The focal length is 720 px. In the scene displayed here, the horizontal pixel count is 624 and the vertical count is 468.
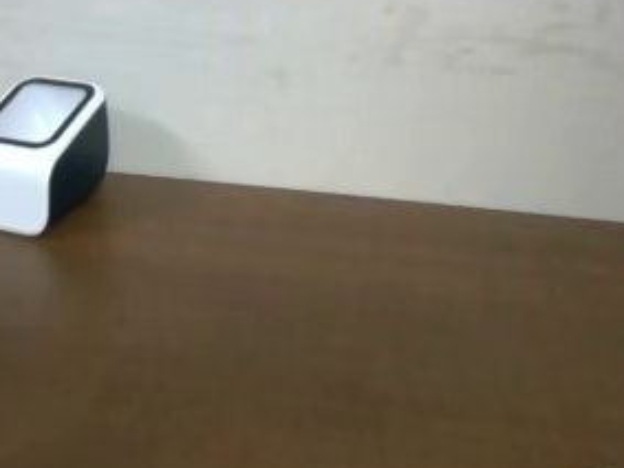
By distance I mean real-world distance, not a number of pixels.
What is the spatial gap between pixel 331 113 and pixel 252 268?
0.168 metres

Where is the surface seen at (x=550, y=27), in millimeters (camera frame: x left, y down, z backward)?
(-171, -152, -568)

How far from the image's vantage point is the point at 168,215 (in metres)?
0.571

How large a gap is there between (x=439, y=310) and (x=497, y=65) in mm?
213

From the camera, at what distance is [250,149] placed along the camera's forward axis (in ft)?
2.052

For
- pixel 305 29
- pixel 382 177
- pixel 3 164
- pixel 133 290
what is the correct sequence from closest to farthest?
1. pixel 133 290
2. pixel 3 164
3. pixel 305 29
4. pixel 382 177

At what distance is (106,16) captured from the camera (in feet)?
1.918

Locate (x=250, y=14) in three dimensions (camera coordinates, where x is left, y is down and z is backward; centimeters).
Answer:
(5.1, -17.5, -57.7)

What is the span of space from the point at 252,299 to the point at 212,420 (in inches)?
4.85

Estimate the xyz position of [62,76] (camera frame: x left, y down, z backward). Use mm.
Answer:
(220, -140, -609)

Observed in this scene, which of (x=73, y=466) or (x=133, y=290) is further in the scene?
(x=133, y=290)

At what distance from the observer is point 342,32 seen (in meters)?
0.579

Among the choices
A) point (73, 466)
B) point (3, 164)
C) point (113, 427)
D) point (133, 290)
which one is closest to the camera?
point (73, 466)

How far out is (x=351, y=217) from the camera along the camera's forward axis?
595 mm

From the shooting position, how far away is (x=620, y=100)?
0.588 m

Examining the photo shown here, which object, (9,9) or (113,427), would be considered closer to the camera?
(113,427)

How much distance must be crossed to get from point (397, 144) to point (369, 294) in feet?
0.565

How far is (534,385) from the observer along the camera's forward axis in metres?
0.420

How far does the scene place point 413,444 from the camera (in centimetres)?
36.3

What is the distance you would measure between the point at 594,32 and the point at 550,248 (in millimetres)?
161

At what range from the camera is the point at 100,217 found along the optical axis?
55.7 centimetres

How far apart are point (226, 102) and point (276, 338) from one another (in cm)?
25.4

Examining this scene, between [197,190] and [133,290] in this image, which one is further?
[197,190]
